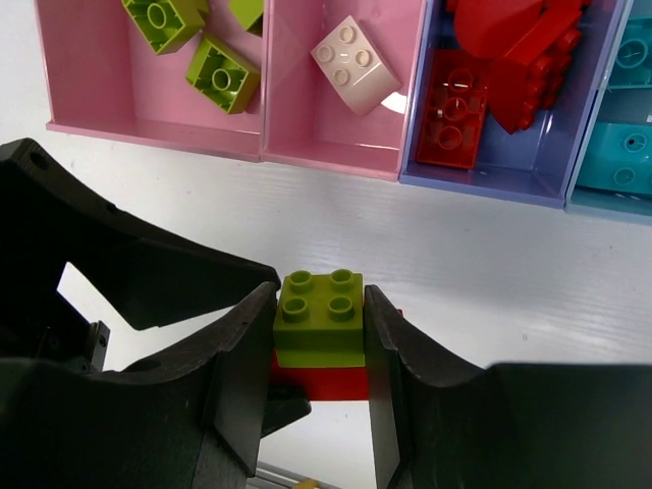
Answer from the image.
What distance is point (145, 157) from the camera at? (Unit: millimeters)

I'd say 321 millimeters.

Tell me the distance between the camera and point (621, 350). (Unit: millimeters)

About 258 millimeters from the camera.

Quick one: depth of point (226, 404)? (Unit: millimeters)

It's 81 millimeters away.

Can you tell how far point (598, 33) is from the camera? (Unit: millimeters)

Its depth is about 165 millimeters.

